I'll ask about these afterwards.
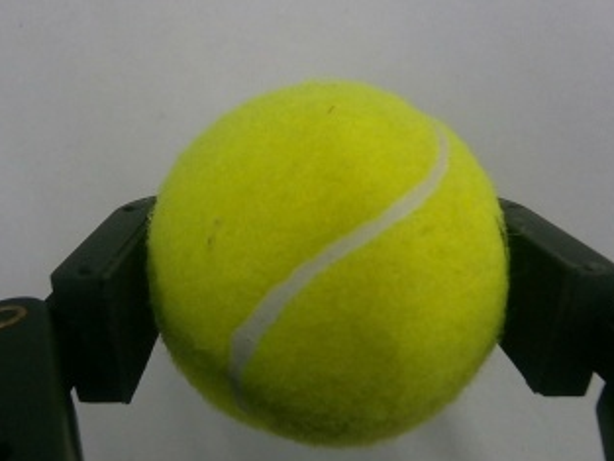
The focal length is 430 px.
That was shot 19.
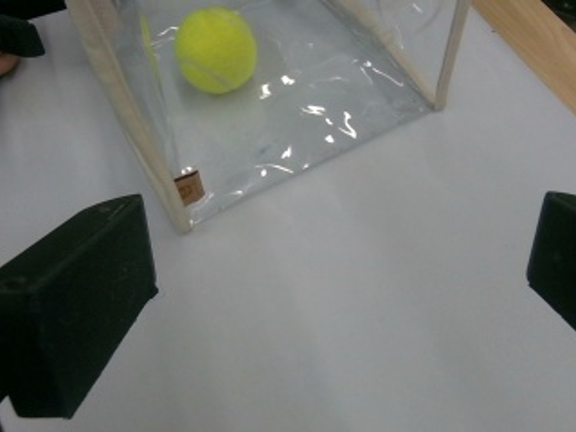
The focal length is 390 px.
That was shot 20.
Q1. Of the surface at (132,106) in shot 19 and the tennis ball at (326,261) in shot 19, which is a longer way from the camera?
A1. the surface at (132,106) in shot 19

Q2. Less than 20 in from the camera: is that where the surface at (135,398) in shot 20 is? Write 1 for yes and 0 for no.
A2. 1

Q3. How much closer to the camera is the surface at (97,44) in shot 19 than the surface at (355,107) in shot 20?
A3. 6.6 in

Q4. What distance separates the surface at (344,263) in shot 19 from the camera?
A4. 2.5 in

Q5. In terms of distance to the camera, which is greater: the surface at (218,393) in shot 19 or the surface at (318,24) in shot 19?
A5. the surface at (318,24) in shot 19

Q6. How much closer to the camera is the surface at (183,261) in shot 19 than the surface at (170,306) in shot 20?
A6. 8.2 in

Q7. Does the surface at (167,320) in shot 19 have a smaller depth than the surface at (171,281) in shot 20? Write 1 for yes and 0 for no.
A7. 1

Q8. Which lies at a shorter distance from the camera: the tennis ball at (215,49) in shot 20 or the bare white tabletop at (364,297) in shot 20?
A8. the bare white tabletop

